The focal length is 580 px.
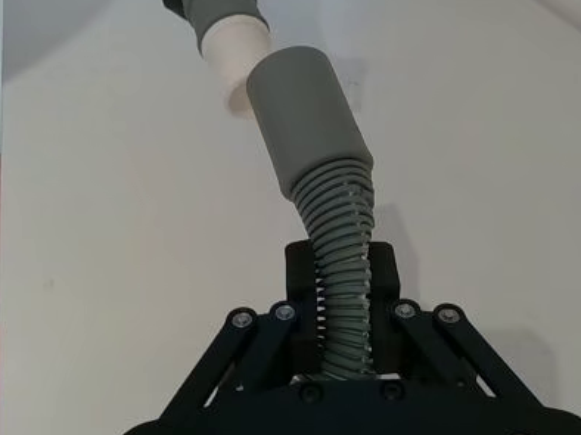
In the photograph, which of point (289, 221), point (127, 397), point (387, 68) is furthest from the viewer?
point (387, 68)

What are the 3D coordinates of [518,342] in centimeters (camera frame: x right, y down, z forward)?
(12.2, 6.7, 30.7)

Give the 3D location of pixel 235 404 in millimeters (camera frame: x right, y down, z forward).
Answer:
(-11, 38, 119)

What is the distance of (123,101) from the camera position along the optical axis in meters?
0.471

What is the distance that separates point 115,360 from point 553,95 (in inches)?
15.40

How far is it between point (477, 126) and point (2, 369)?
14.07 inches

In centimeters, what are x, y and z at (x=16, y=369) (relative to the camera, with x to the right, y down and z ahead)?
(-14.0, 7.7, 30.5)

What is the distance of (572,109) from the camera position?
1.489 ft

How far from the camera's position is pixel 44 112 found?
1.528ft

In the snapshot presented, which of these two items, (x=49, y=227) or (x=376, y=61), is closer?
(x=49, y=227)

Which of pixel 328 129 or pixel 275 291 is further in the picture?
pixel 275 291

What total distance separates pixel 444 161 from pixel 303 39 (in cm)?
21.5

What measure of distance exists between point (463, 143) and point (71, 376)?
30.5 cm

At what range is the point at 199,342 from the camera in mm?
312

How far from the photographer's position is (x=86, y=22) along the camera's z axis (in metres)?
0.568

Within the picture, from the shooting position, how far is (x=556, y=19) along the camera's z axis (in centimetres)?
55.1

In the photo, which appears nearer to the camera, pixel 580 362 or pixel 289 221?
pixel 580 362

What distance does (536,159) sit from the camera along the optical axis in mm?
415

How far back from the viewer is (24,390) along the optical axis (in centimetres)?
29.6

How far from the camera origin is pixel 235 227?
14.53 inches

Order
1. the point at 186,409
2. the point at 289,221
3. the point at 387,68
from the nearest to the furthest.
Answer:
1. the point at 186,409
2. the point at 289,221
3. the point at 387,68

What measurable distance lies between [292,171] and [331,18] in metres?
0.458

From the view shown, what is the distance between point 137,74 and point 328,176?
1.244 feet
